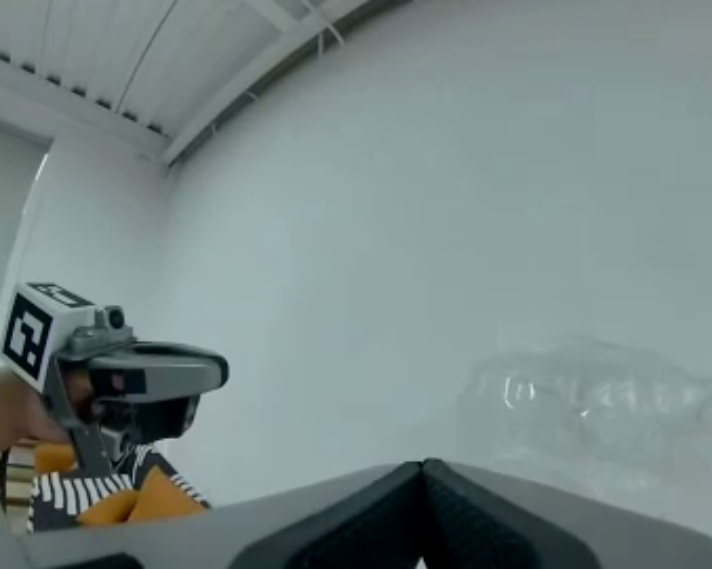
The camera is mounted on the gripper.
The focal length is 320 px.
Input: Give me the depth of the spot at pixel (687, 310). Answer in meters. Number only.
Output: 0.310
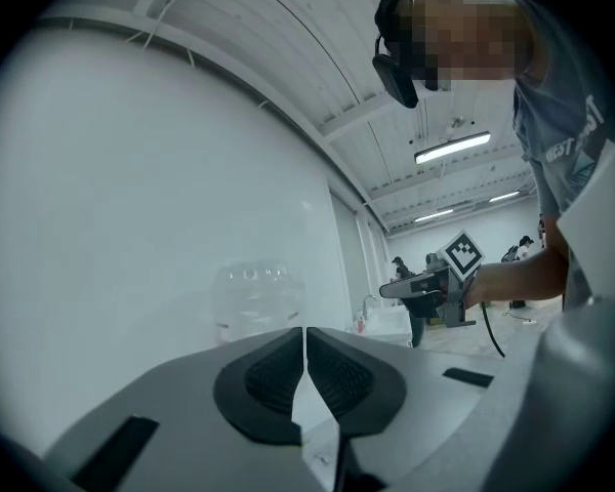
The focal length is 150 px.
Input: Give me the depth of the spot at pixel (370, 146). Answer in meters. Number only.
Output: 1.710
